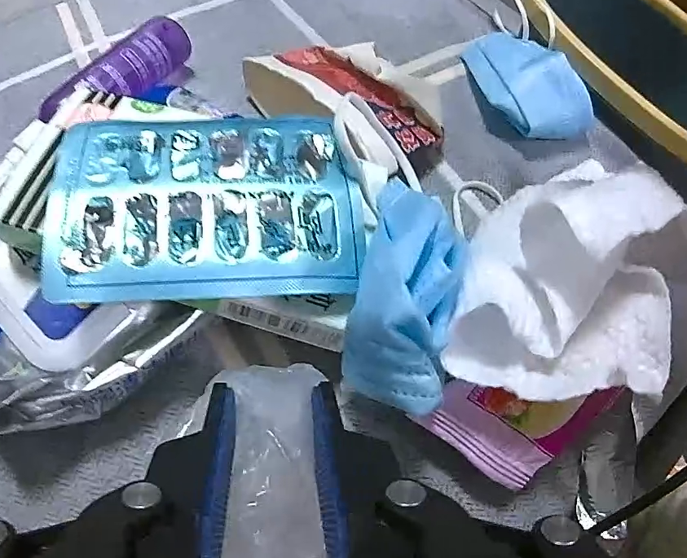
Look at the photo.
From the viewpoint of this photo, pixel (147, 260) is 13 centimetres away.
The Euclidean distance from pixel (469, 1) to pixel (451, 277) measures 28 centimetres.
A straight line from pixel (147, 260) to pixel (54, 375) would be 5 centimetres long.
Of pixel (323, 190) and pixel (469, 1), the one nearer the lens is pixel (323, 190).
